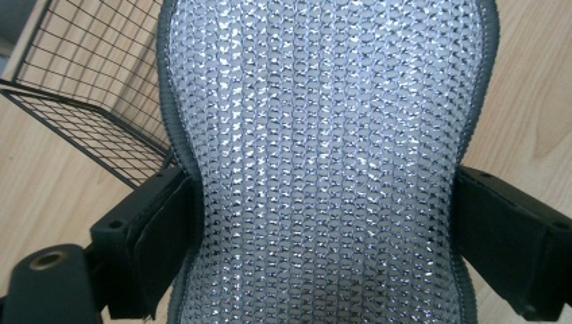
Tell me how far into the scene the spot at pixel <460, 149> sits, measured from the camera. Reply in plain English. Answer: Measured from the camera, the spot at pixel <460, 149> is 7.7 cm away.
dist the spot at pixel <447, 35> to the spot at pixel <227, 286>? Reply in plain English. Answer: The Euclidean distance from the spot at pixel <447, 35> to the spot at pixel <227, 286> measures 8.6 cm.
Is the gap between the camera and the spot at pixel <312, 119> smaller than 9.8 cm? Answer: yes
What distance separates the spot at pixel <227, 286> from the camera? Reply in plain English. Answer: In this image, the depth of the spot at pixel <227, 286> is roughly 8.0 cm.
